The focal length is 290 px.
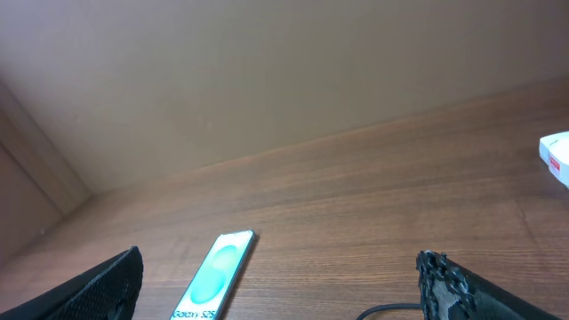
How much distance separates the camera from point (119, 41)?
0.655m

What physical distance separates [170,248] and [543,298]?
480 millimetres

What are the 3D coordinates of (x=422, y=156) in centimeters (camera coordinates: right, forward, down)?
(21.5, 43.7, -0.4)

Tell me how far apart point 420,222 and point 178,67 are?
1.909 feet

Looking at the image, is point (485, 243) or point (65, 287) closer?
point (65, 287)

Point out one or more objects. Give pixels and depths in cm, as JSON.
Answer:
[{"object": "phone", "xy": [214, 280], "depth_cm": 36.8}, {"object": "socket", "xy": [557, 155], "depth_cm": 27.0}, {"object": "charger", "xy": [393, 307], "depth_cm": 25.8}]

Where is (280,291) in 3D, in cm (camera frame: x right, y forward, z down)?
(-0.1, 32.3, 14.8)

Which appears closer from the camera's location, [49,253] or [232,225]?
[232,225]

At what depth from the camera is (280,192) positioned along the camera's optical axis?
1.673 ft

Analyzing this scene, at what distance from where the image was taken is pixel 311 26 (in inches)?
21.20

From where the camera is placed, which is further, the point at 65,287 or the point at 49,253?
the point at 49,253

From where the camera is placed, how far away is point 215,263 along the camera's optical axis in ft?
1.300

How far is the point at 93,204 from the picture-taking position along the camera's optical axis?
0.881m

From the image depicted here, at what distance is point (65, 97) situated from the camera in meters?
0.786

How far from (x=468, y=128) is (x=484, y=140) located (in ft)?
0.153

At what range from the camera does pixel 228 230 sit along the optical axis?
469 mm

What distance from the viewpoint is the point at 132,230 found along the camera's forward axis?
613 mm

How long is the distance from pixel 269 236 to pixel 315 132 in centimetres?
30.6
